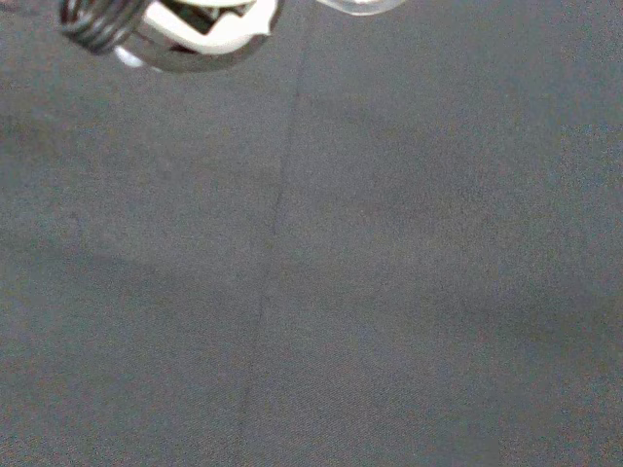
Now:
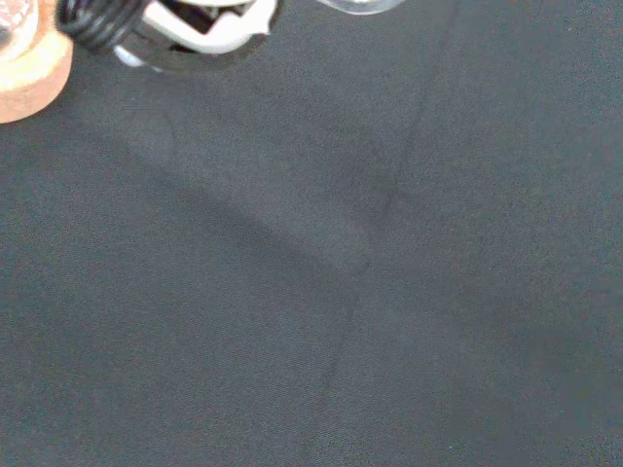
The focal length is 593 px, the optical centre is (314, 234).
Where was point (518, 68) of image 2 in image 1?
[401, 30]
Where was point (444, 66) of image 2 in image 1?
[315, 47]
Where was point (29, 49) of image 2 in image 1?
out of view
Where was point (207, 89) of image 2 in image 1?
[38, 132]
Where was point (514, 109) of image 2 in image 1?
[406, 71]
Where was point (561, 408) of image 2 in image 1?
[542, 375]
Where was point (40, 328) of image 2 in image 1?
out of view
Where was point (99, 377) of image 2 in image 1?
out of view
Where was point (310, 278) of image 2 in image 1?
[197, 304]
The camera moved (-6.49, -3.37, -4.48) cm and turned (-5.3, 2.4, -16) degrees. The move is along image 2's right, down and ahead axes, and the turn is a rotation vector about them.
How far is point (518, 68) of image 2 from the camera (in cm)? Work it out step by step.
In image 1: (401, 30)
Lens distortion: small
Corrected for the turn = (401, 30) rotated by (5.3, -2.4, 16) degrees = (441, -1)
Shift in x = 441 - 518 = -77 px
Pixels from centre = 441 - 314 = 127 px
Depth = (focal length × move right - pixels from centre × move ahead) / shift = (593 × (-6.49) - 127 × (-4.48)) / (-77) = (-3848.57 - (-568.96)) / (-77) = -3279.61 / (-77) = 42.6 cm
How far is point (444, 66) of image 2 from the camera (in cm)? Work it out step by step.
In image 1: (315, 47)
Lens distortion: small
Corrected for the turn = (315, 47) rotated by (5.3, -2.4, 16) degrees = (351, -10)
Shift in x = 351 - 444 = -93 px
Pixels from centre = 351 - 314 = 37 px
Depth = (focal length × move right - pixels from centre × move ahead) / shift = (593 × (-6.49) - 37 × (-4.48)) / (-93) = (-3848.57 - (-165.76)) / (-93) = -3682.81 / (-93) = 39.6 cm
